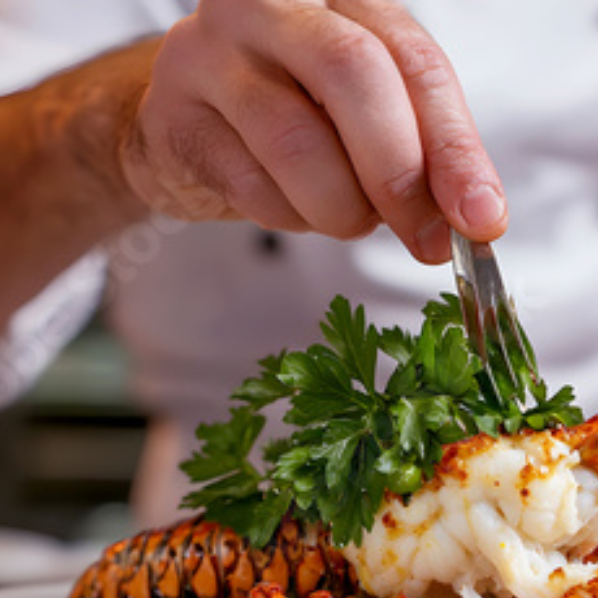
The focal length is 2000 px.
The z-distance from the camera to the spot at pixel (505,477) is 25.9 in.
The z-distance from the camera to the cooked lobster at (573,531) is 26.1 in.
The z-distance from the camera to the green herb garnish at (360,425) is 26.2 in.
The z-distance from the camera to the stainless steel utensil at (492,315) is 26.1 in.
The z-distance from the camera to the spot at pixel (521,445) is 26.2 in.
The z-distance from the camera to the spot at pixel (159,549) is 29.9 in.
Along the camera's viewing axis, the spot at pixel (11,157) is 38.9 in out.
